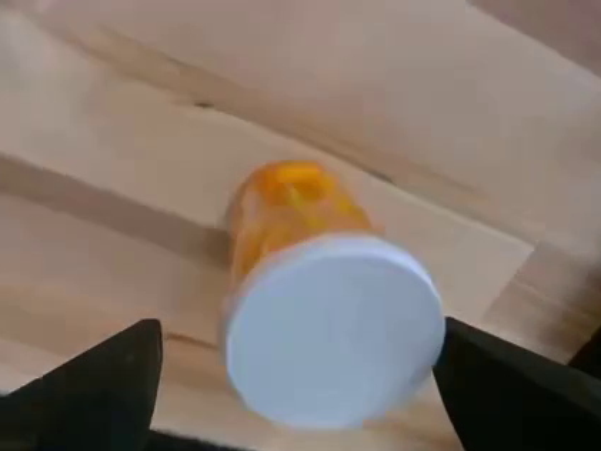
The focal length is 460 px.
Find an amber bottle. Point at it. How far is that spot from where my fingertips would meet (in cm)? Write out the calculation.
Where the fingertips would meet: at (303, 335), depth ≈ 10.9 cm
Amber bottle: at (327, 314), depth ≈ 8.7 cm
Ahead = object depth - fingertip depth = 8.7 - 10.9 = -2.2 cm
Right of the fingertips ≈ 0.2 cm
Down from the fingertips ≈ -0.8 cm
Straight-line distance = √(ahead² + right² + down²) = √((-2.2)² + 0.2² + (-0.8)²) = 2.3 cm
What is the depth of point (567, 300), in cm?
18.0
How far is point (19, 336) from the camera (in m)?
0.166
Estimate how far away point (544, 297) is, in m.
0.178
